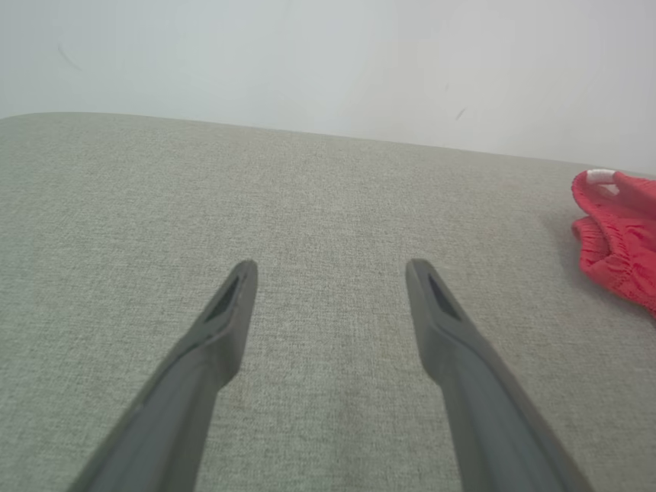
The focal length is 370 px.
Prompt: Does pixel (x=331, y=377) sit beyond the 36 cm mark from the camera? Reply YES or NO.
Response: NO

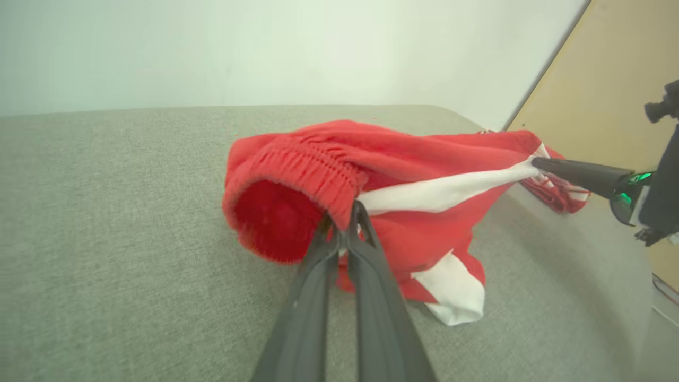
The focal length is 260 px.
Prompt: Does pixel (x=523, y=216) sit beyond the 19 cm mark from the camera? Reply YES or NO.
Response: YES

